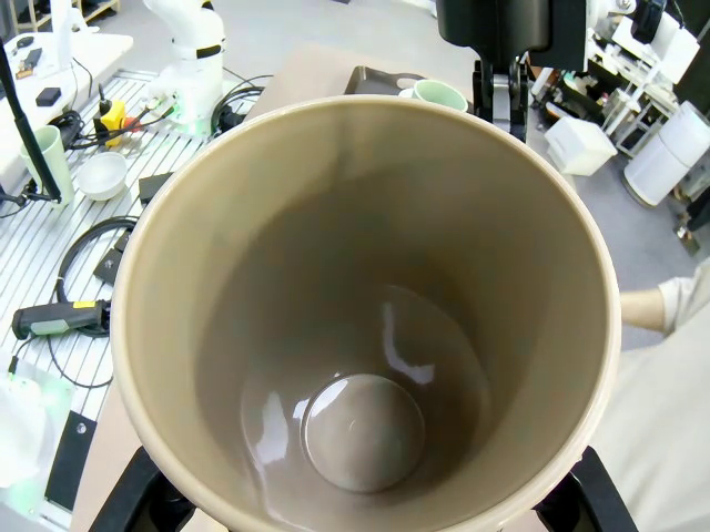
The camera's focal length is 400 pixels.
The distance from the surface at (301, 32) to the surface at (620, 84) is 239.5 centimeters.
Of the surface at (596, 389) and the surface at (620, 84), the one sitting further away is the surface at (620, 84).
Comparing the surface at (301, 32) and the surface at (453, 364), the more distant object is the surface at (301, 32).
